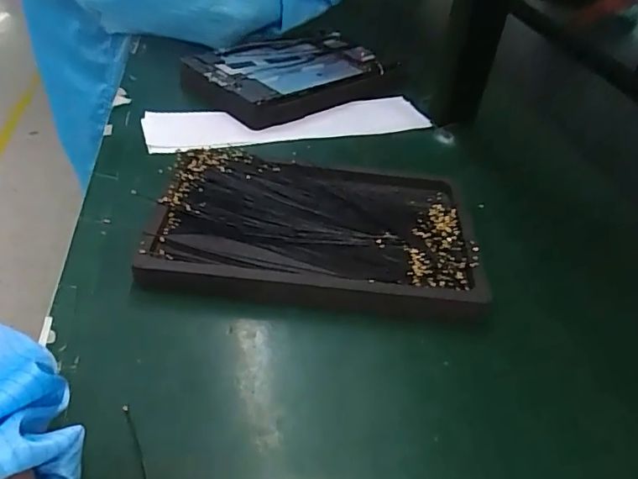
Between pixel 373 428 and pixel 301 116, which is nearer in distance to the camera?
pixel 373 428

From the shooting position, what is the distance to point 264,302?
34.4cm

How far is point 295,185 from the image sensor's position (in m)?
0.43

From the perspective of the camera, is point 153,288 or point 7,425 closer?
point 7,425

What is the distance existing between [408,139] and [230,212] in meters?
0.22

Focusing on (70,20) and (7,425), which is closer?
(7,425)

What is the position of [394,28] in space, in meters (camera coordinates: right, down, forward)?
(0.100, -0.277, 0.662)

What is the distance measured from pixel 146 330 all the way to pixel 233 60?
38.5cm

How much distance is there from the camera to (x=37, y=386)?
0.20 m

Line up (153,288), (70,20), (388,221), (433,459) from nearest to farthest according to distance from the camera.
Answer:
(433,459) → (153,288) → (388,221) → (70,20)

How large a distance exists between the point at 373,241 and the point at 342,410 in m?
0.13

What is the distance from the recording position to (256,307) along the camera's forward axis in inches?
13.59

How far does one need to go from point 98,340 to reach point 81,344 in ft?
0.03

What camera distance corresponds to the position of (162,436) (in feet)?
0.91

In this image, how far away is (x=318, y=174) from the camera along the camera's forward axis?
1.451ft

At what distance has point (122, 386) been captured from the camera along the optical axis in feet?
0.96

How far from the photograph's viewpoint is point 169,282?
1.127 feet

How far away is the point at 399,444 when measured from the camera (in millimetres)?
282

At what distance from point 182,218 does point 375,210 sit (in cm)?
15.2

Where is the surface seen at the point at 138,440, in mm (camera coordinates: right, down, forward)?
(-99, 110, 274)

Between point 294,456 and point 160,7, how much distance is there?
1.972ft

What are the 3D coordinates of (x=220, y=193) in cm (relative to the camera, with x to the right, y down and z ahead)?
(-8.1, -3.8, 41.5)

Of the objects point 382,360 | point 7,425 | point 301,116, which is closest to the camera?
point 7,425
